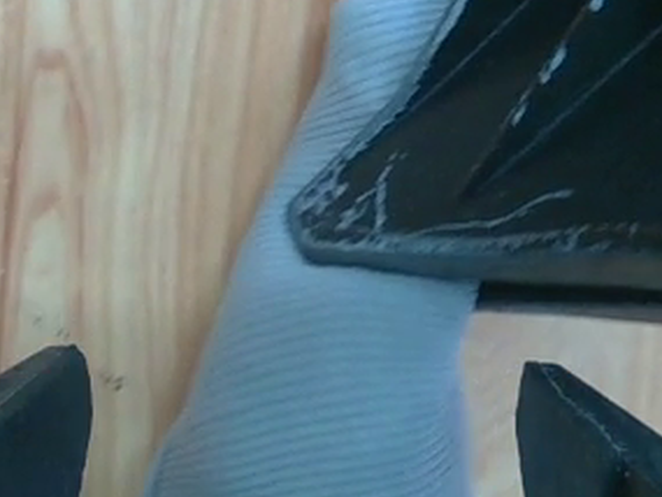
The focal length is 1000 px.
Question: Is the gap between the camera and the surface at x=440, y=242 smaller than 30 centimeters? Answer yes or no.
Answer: Yes.

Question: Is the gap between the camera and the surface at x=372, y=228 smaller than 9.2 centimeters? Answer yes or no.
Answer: No.

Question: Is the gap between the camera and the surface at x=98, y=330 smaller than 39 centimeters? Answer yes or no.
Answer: Yes.

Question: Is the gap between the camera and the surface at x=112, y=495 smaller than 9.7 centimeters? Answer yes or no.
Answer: No.

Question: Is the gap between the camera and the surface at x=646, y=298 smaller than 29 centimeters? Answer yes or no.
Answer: Yes.

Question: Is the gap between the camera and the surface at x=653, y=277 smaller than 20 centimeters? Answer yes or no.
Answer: Yes.

